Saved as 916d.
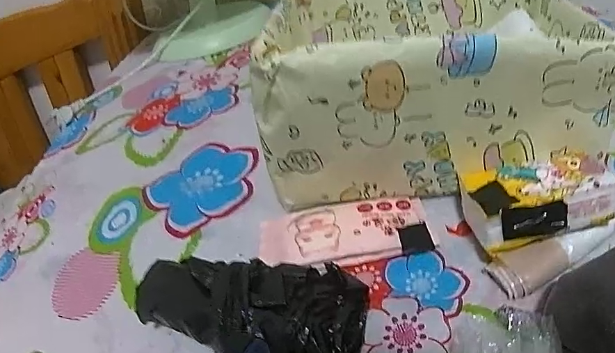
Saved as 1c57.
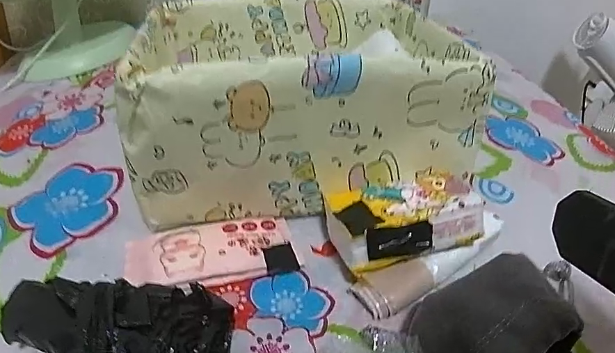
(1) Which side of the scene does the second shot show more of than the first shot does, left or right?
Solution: Right
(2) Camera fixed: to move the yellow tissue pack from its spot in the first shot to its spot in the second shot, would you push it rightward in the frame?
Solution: No
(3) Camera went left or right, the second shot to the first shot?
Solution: Left
